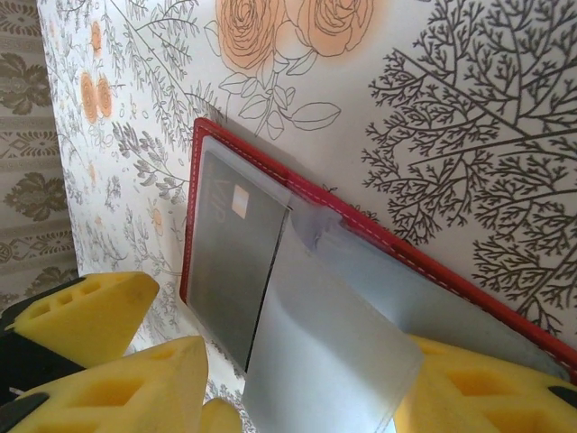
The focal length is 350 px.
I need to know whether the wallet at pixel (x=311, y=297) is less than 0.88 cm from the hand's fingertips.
No.
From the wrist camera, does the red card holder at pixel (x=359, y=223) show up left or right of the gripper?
Right.
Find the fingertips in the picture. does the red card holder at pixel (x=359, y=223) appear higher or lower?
Higher.
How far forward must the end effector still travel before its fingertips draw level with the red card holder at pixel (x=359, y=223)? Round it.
Roughly 1 in.
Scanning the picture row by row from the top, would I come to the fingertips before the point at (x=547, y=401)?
Yes.
